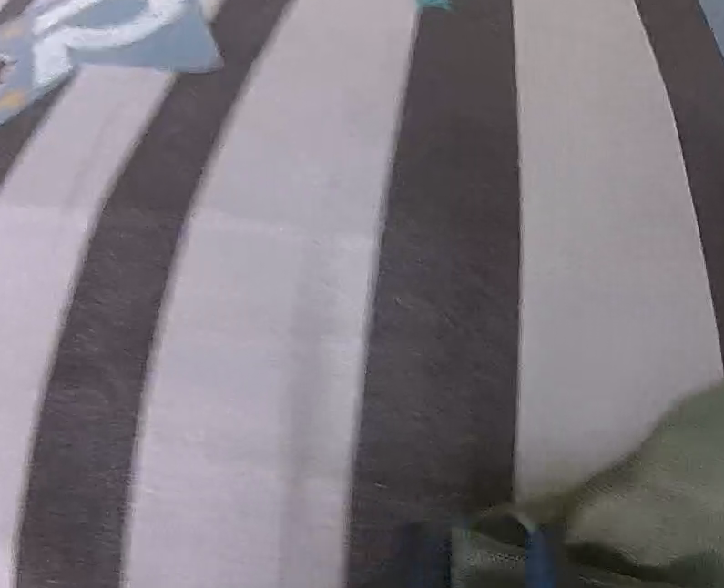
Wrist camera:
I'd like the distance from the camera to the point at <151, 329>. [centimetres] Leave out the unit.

13.8

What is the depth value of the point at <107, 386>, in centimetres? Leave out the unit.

13.1

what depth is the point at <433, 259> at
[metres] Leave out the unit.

0.141

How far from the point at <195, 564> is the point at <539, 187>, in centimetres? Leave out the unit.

13.0

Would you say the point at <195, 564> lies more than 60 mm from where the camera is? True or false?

True

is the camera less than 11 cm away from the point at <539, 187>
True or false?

False

